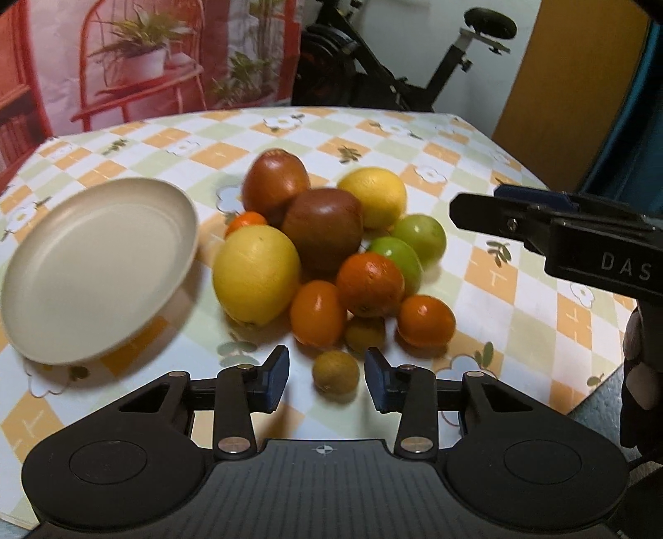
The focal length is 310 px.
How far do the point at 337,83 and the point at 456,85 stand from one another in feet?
1.847

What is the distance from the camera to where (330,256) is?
206 millimetres

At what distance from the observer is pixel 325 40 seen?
3.419ft

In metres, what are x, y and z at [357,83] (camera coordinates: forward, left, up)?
(1.173, -0.143, 0.876)

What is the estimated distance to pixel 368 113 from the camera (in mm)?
492

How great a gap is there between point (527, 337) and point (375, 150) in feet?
0.985

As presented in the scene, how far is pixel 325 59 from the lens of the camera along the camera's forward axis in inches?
43.74

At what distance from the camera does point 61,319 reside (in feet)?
0.561

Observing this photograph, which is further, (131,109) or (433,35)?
(433,35)

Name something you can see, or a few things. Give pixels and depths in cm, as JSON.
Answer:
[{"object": "beige plate", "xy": [95, 265], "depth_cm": 20.8}, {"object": "big yellow lemon", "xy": [257, 274], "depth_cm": 17.3}, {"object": "small brownish-yellow fruit", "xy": [336, 370], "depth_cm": 16.4}]

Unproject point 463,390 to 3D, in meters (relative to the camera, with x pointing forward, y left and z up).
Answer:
(0.089, -0.045, -0.036)

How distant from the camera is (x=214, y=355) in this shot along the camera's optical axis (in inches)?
7.31

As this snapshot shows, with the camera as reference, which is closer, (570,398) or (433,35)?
(570,398)

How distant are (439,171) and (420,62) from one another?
3.943ft

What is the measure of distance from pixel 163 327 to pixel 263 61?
1.175 metres

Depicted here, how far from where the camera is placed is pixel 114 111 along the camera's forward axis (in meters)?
0.611

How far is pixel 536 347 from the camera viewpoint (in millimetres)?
219

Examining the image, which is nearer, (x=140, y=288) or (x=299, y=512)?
(x=299, y=512)
